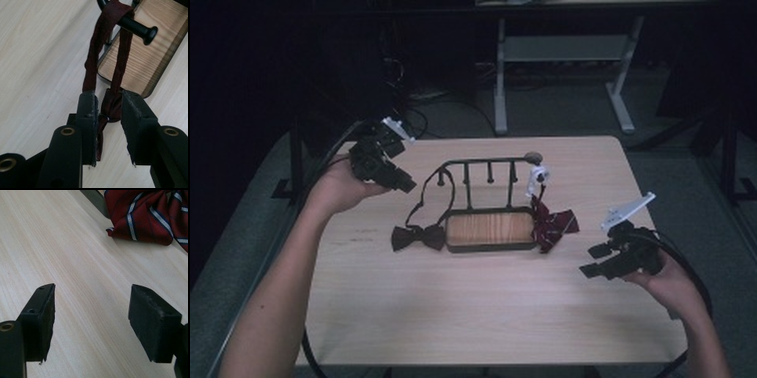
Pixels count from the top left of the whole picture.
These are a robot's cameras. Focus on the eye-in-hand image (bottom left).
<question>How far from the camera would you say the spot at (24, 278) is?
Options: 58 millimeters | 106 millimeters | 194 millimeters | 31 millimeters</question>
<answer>194 millimeters</answer>
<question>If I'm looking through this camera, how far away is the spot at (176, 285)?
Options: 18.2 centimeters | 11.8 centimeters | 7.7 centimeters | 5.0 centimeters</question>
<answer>18.2 centimeters</answer>
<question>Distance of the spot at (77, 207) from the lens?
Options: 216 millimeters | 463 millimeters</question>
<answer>216 millimeters</answer>
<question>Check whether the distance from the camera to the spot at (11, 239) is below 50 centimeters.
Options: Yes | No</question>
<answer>Yes</answer>
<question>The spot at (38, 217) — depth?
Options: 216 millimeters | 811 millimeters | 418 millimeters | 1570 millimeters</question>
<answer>216 millimeters</answer>
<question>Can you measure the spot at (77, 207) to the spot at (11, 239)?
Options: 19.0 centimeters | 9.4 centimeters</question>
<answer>9.4 centimeters</answer>
